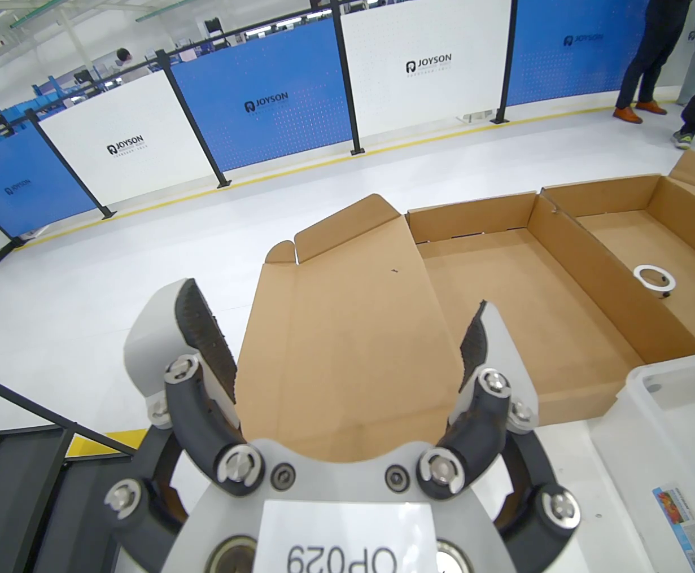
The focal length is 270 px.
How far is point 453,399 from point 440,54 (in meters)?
3.096

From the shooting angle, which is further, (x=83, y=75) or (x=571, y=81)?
(x=83, y=75)

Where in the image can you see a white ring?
(655, 279)

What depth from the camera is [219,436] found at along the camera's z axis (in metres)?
0.065

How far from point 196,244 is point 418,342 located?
227.0cm

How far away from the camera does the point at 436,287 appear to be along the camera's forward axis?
0.409m

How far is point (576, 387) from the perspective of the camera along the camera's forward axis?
0.275 meters

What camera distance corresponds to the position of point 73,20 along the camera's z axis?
9.592ft

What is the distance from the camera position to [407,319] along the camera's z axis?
0.299m

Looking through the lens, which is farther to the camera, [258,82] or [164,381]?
[258,82]

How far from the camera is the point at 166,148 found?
9.012ft

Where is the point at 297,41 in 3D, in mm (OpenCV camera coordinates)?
(-428, -2126, 2228)

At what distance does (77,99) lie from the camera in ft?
8.014

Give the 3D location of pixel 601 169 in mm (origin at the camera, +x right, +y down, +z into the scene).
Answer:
(1672, -772, 1710)

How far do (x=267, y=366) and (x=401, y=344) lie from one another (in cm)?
16.8

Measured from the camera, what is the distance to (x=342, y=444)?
0.237 metres

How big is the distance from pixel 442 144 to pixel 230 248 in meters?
2.089
